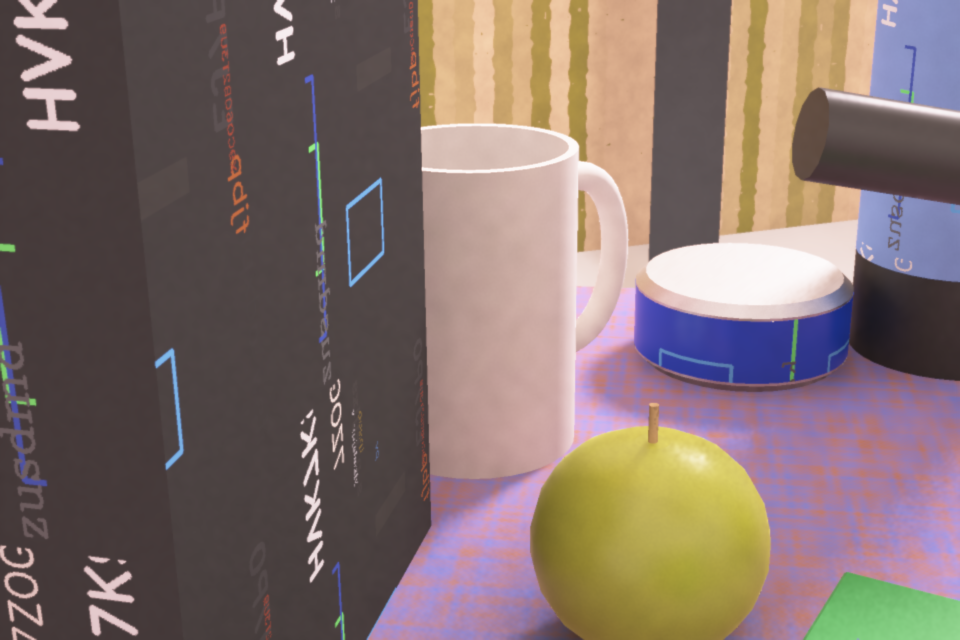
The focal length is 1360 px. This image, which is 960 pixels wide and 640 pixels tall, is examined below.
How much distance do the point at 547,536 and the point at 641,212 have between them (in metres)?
3.24

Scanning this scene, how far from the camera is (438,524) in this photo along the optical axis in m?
0.42

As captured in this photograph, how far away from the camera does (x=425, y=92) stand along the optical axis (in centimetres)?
323.8

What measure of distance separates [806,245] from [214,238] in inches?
134.96

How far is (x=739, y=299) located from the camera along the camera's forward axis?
50.8 centimetres

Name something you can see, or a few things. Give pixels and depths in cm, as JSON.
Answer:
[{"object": "can", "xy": [742, 316], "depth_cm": 50.0}]

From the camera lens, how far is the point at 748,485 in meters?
0.34

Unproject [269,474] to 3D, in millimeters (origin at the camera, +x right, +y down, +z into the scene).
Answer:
(-44, 32, 283)

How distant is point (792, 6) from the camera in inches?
137.14

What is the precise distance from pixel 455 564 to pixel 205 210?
0.607 feet

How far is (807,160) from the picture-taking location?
0.32 meters

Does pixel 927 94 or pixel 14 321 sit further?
pixel 927 94

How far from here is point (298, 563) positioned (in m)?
0.30

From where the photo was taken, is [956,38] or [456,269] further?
[956,38]

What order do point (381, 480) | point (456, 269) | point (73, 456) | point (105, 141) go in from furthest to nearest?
point (456, 269)
point (381, 480)
point (73, 456)
point (105, 141)

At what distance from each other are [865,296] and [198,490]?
35.8 cm

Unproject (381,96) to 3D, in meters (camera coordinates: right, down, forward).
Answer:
(-0.025, -0.056, 0.338)

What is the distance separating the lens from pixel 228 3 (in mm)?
246
